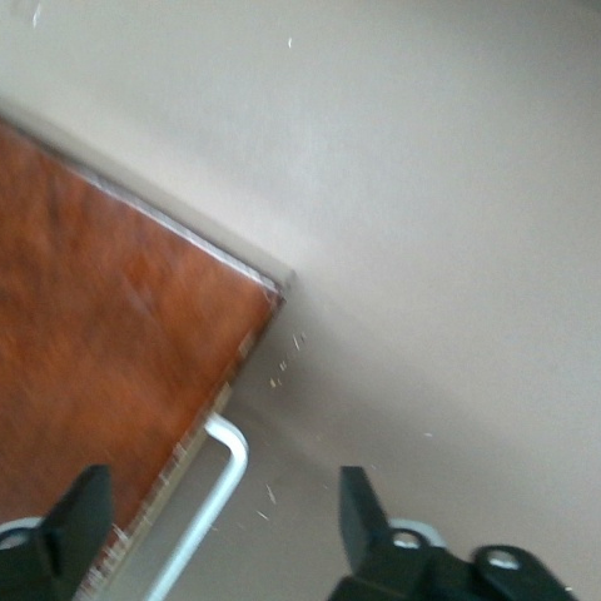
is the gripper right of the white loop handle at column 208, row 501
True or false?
True
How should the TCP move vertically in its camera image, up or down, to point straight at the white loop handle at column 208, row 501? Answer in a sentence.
It's down.
